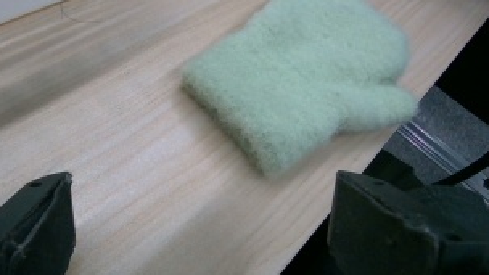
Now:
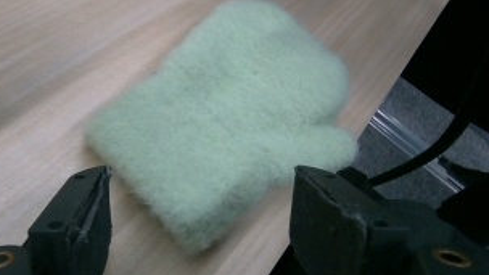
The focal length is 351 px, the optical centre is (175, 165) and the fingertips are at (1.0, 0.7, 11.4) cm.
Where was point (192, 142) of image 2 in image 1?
[275, 83]
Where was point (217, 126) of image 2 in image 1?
[296, 73]
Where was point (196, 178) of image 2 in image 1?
[280, 109]
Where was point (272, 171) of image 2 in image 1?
[343, 112]
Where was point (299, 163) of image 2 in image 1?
[366, 110]
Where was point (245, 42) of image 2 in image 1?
[317, 11]
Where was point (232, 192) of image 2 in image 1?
[309, 123]
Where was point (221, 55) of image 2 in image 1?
[297, 19]
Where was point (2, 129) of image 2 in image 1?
[113, 69]
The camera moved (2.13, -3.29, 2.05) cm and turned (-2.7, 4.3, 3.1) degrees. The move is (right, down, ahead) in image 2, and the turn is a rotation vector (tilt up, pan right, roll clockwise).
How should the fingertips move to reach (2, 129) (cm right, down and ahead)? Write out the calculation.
Match in image 1: (113, 69)
Lens distortion: small
With the camera's turn undone = (113, 69) rotated by (2.7, -4.3, -3.1) degrees = (79, 54)
Shift in x = 79 - 2 = 77 px
Pixels from centre = 79 - 175 = -96 px
Depth = (focal length × move right - pixels from centre × move ahead) / shift = (351 × 2.13 - (-96) × 2.05) / 77 = (747.63 - (-196.8)) / 77 = 944.43 / 77 = 12.3 cm
Right of the camera = (x - centre x) × depth / focal length = (2 - 175) × 12.3 / 351 = -6.1 cm
Down from the camera = (y - centre y) × depth / focal length = (129 - 165) × 12.3 / 351 = -1.3 cm
Offset = (right, down, depth) - fingertips = (-6.1, -1.3, 12.3) - (1.0, 0.7, 11.4) = (-7.1, -2.0, 0.9) cm
Between the fingers? no
